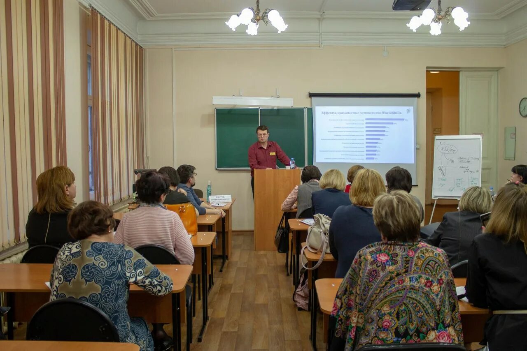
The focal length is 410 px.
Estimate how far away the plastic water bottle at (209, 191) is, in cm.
564.8
